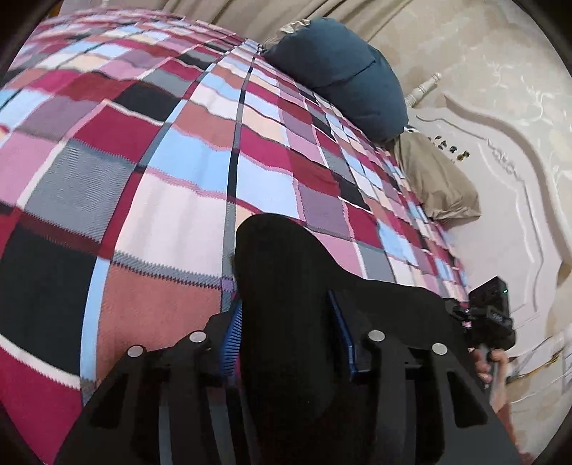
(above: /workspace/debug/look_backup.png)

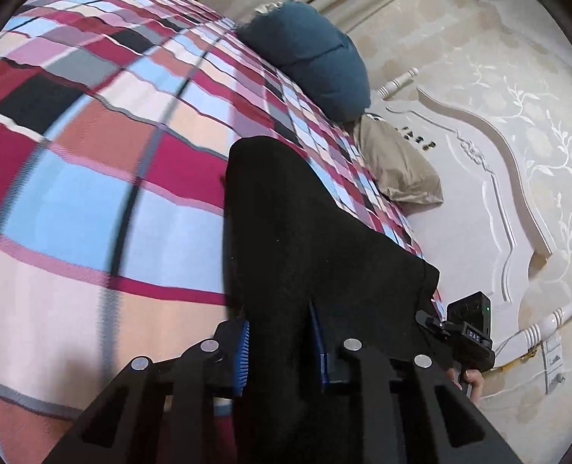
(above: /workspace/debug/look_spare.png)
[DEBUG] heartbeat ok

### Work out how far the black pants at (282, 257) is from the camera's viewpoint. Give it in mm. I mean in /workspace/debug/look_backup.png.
121

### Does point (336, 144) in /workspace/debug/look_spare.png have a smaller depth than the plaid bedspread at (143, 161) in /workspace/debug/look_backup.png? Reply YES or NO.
NO.

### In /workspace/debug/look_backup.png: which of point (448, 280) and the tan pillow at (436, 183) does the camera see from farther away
tan pillow at (436, 183)

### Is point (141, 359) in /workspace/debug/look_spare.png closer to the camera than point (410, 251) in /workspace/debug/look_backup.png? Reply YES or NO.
YES.

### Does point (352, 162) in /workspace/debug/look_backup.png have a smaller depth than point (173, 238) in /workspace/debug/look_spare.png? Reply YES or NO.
NO.

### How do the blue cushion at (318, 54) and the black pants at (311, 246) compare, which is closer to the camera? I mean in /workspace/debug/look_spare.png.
black pants

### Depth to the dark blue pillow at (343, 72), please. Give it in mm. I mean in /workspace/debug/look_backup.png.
474

